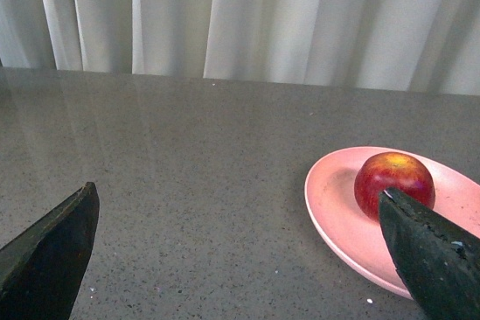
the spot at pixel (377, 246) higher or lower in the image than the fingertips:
Lower.
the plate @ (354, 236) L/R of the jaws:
Right.
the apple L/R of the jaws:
Right.
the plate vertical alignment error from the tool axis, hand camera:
22.7 cm down.
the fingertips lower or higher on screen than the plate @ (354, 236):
Higher.
